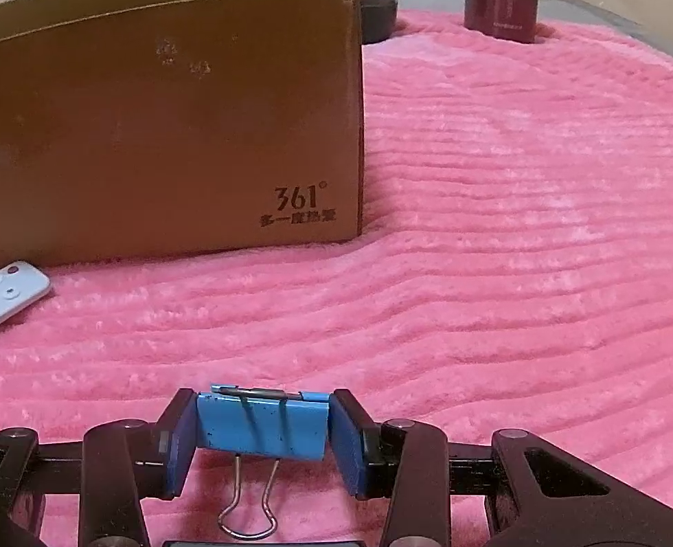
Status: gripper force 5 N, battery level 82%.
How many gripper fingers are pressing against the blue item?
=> There are two gripper fingers pressing against it.
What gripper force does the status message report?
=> The gripper force is 5 N.
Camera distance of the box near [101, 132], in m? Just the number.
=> 0.203
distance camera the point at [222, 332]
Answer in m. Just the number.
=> 0.215
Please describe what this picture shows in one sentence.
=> A gripper holds a blue binder clip above a pink, ridged, plush fabric, with a brown box marked 361° and part of a small white device lying nearby.
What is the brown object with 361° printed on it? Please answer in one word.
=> Box
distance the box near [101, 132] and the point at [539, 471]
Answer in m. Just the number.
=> 0.208
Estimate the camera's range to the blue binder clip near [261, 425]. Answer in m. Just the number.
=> 0.128
